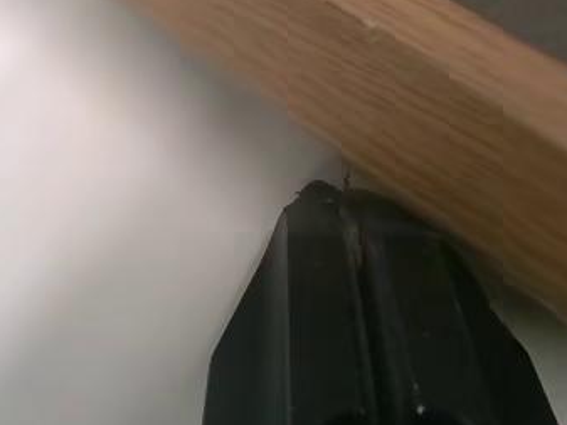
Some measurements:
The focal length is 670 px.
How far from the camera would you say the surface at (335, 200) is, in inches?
3.2 in.

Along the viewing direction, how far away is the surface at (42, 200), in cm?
10.7 cm.

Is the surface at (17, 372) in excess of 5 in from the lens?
No.

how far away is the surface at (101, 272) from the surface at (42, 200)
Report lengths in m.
0.016 m.

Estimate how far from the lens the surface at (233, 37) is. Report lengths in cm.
7.6 cm.

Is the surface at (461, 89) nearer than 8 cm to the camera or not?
Yes.

